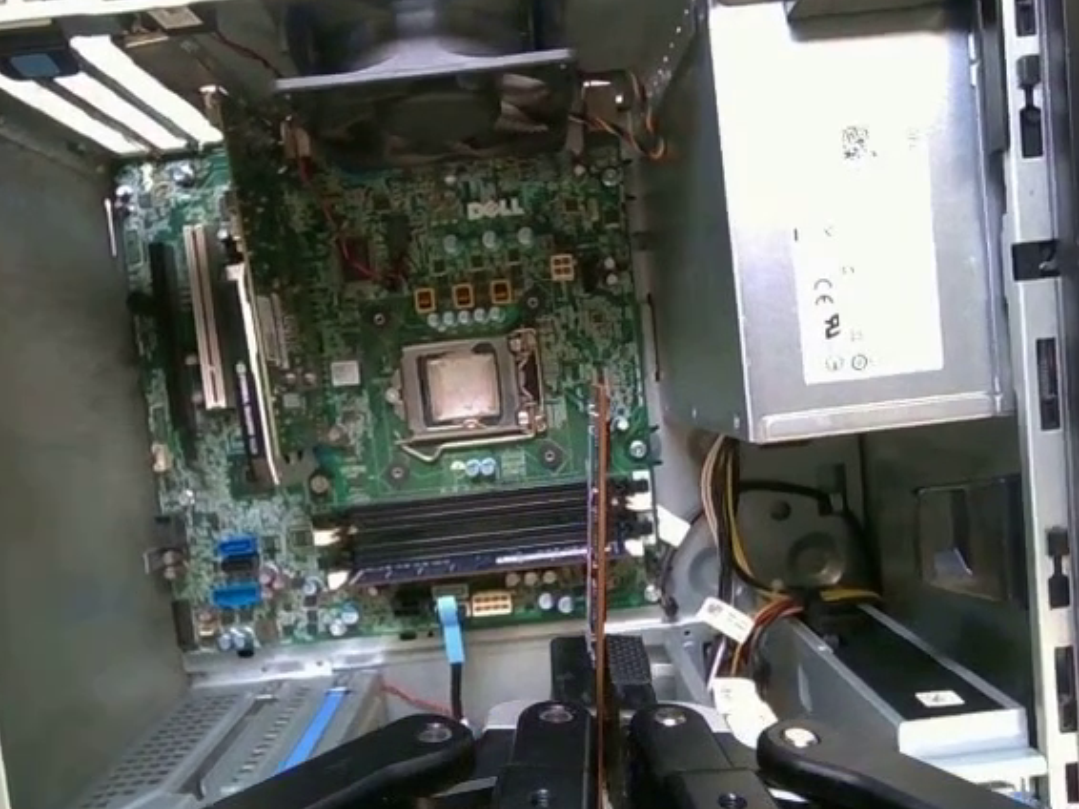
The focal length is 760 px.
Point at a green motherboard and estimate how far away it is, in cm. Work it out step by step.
Location: (439, 315)
Endpoints: (143, 387), (638, 341)
Apparent span = sqrt((638 - 143)**2 + (387 - 341)**2) = 497 px
Real span ~ 24.4 cm
Distance from the camera = focal length * real span / apparent span = 760 * 24.4 / 497 = 37.3 cm
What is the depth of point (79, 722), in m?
0.295
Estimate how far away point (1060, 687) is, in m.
0.227
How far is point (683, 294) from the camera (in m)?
0.301
